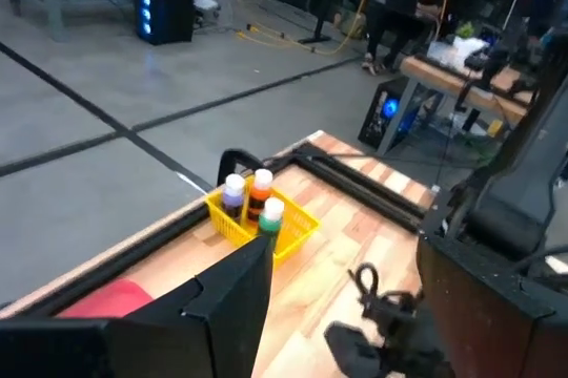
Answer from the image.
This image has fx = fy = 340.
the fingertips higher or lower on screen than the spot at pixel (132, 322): higher
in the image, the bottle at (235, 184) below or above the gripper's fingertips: above
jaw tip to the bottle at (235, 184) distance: 41.4 cm
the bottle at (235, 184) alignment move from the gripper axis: 13.6 cm to the left, 10.4 cm down
